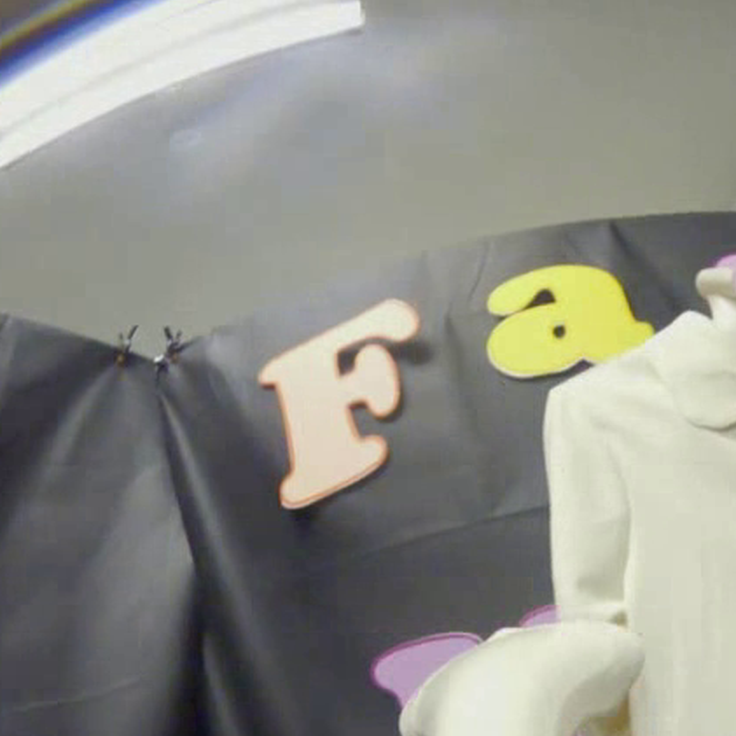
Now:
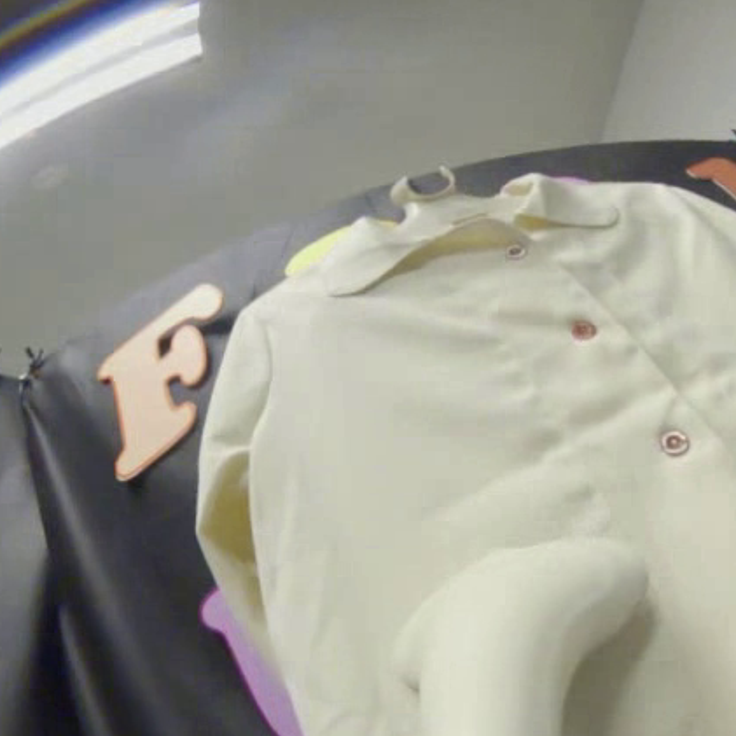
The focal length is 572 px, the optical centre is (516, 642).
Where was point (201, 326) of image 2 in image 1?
[391, 348]
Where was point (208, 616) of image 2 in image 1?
[382, 673]
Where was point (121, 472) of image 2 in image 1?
[287, 498]
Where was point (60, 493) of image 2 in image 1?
[200, 501]
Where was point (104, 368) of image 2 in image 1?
[266, 371]
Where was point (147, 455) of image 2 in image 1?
[323, 486]
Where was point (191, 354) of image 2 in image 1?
[379, 379]
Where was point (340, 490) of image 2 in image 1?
[731, 673]
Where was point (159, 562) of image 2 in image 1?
[329, 608]
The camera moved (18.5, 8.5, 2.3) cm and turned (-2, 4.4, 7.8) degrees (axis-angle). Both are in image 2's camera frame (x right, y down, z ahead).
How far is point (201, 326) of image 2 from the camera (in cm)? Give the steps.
Same point in image 1: (391, 348)
Lens distortion: too large to triangulate
Depth by eye ≈ 67.5 cm
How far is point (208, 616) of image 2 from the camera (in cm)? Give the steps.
Same point in image 1: (382, 673)
Lens distortion: too large to triangulate
Depth by eye ≈ 68.2 cm
